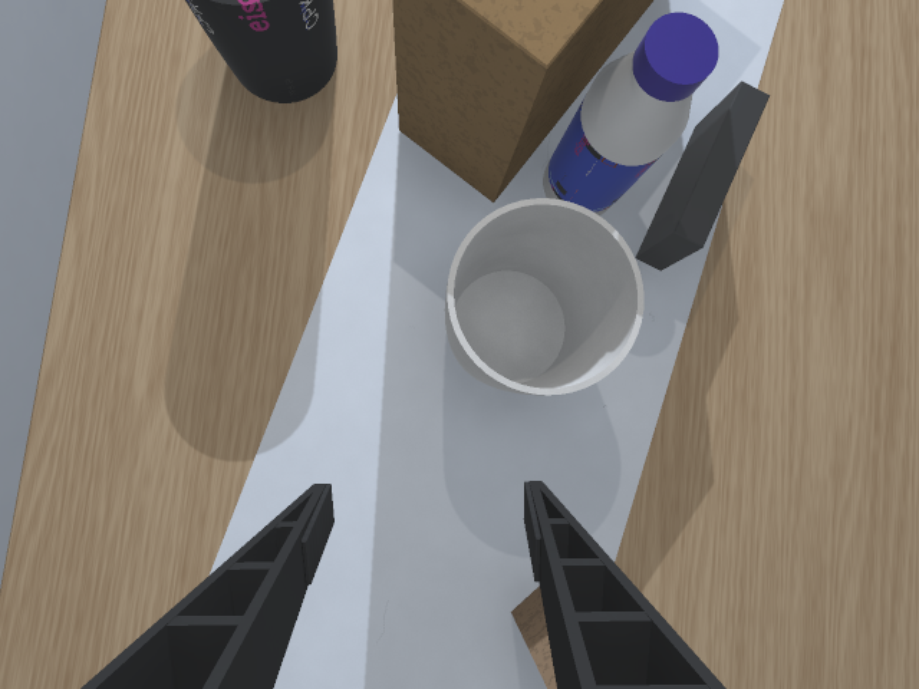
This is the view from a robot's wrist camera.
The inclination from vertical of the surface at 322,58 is 4 degrees.
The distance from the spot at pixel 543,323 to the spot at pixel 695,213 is 103 mm.
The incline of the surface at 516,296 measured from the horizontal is 0 degrees.
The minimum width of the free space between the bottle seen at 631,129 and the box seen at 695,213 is 27 mm.
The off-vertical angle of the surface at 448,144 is 0 degrees.
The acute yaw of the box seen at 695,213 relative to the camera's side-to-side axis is 64 degrees.
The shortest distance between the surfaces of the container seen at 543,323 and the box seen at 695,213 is 50 mm.
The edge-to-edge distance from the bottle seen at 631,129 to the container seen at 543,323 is 36 mm.
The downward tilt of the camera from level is 82 degrees.
